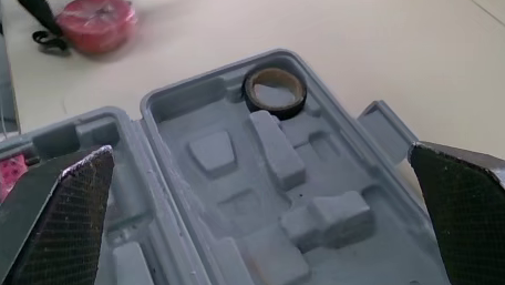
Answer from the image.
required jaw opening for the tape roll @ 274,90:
44 millimeters.
